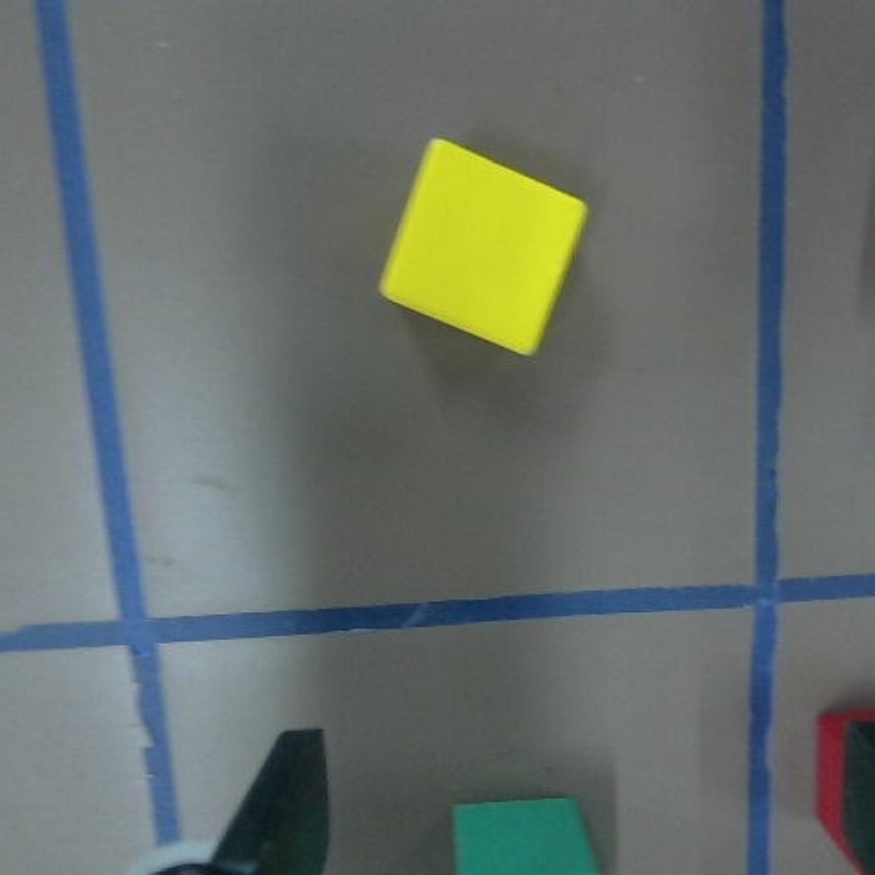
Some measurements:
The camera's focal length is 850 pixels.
(1) Is the arm lined up on the yellow block at pixel (x=483, y=245), give or take 0.05 m? Yes or no?
Solution: no
(2) How far does the arm still need to advance before the fingertips are even with the yellow block at pixel (x=483, y=245) (metres)? Round it.
Solution: roughly 0.11 m
(3) What's the approach distance from the fingertips to the green block at pixel (x=536, y=837) (metres)? Round it.
Solution: roughly 0.14 m
(4) What horizontal-and-vertical displacement aligns the gripper with the green block at pixel (x=536, y=837) (metres)? Round it.
Solution: 0.00 m to the left / 0.11 m down
